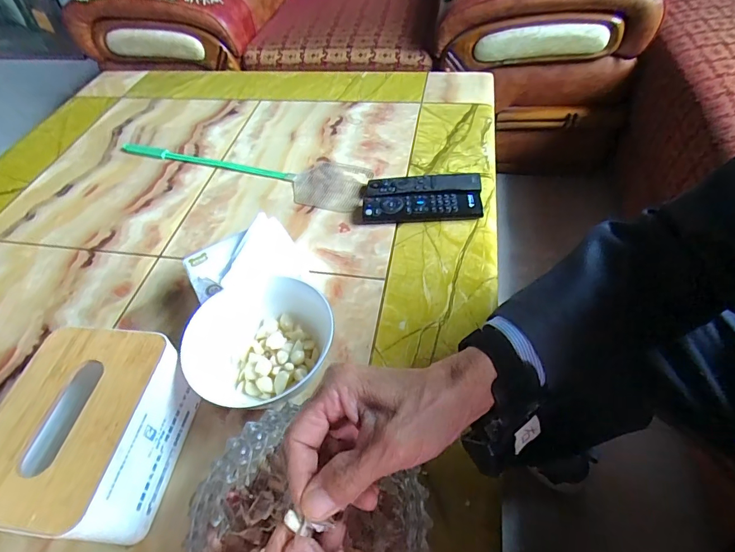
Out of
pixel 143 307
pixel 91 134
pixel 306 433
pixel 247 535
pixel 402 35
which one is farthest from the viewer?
pixel 402 35

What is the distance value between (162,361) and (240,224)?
27.8cm

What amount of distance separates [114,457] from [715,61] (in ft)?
4.277

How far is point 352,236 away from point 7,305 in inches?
17.85

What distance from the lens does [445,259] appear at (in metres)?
0.517

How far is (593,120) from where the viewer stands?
117.4 centimetres

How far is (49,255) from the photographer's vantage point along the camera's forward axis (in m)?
0.580

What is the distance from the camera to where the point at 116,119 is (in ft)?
2.668

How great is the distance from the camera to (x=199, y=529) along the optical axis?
0.322 metres

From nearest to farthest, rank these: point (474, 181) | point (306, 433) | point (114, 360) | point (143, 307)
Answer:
point (306, 433), point (114, 360), point (143, 307), point (474, 181)

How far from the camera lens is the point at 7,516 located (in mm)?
281

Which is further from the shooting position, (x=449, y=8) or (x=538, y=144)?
(x=538, y=144)

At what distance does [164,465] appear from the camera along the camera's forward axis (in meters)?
0.366

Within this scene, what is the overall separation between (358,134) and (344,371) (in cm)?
55.1

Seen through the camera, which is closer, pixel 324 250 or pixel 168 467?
pixel 168 467

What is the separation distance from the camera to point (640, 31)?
1000 mm

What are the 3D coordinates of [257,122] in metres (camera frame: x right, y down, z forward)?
(-0.205, -0.287, 0.764)

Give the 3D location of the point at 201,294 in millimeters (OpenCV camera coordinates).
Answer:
(-174, 19, 428)

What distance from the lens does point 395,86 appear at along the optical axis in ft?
2.600

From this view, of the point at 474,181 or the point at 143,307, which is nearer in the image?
the point at 143,307

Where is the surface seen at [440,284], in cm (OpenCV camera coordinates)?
(8.9, 1.0, 49.5)

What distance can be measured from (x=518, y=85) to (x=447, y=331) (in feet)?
3.092

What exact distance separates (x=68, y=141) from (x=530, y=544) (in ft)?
3.605
